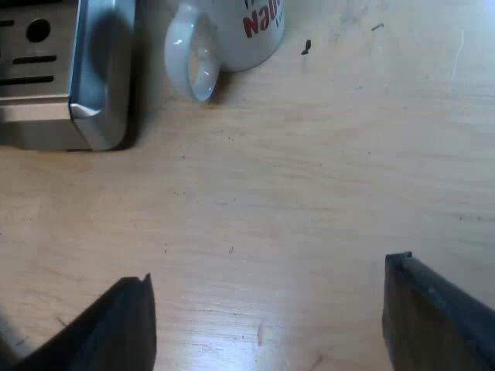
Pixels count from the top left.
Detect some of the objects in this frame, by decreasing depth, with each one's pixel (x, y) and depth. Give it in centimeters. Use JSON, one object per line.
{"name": "silver metal drip tray", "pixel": [65, 65], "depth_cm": 32.9}
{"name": "white mug", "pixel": [230, 35], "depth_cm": 32.6}

